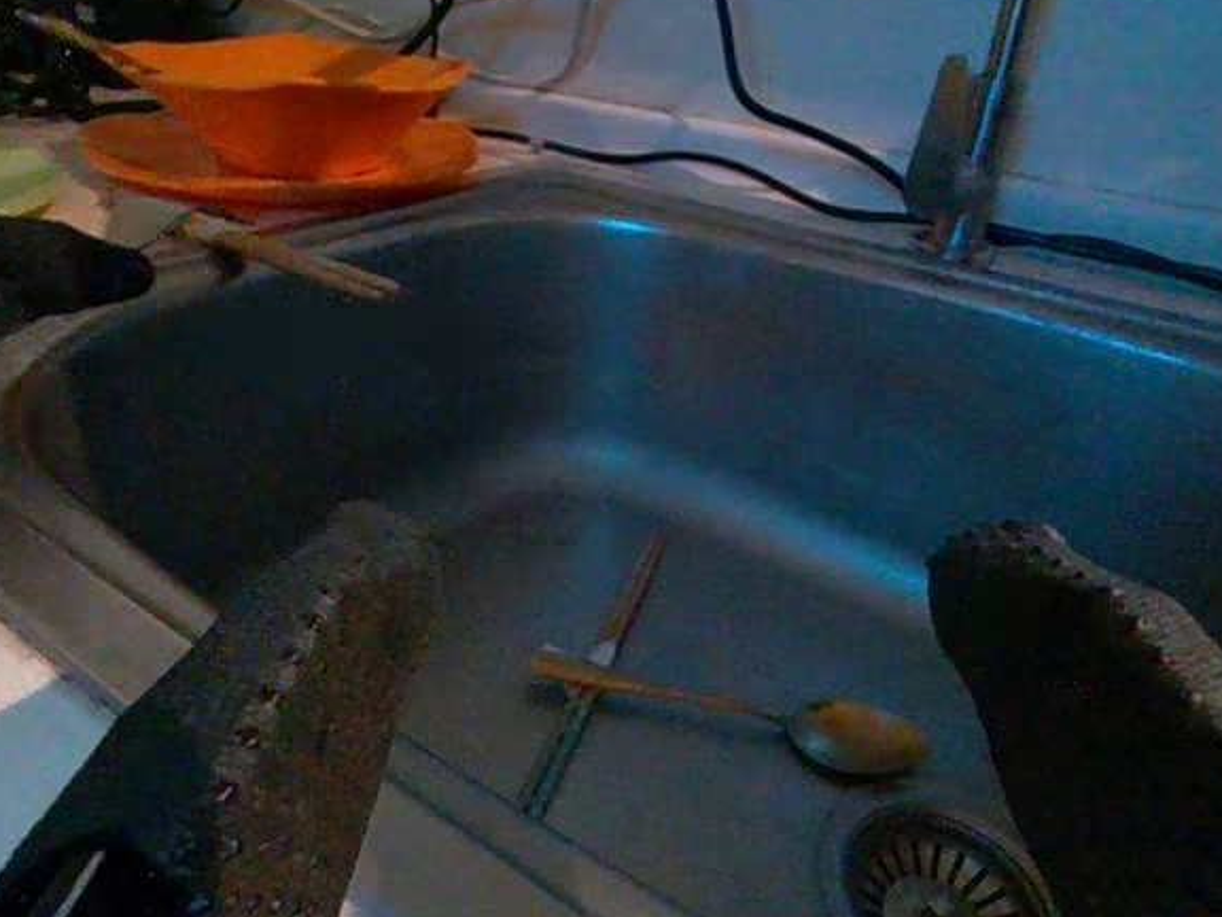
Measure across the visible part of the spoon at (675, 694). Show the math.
Actual size ≈ 18.7 cm
Edge pixels: (533, 659), (924, 757)
Apparent size = √((924 - 533)² + (757 - 659)²) = 403 px
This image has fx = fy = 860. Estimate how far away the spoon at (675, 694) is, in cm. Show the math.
Distance = focal length × actual size / apparent size = 860 × 18.7 / 403 = 39.9 cm
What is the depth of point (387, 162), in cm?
50.1
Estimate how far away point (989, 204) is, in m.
0.425
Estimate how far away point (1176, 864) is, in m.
0.066
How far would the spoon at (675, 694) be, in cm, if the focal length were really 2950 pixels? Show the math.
Distance = focal length × actual size / apparent size = 2950 × 18.7 / 403 = 136.9 cm
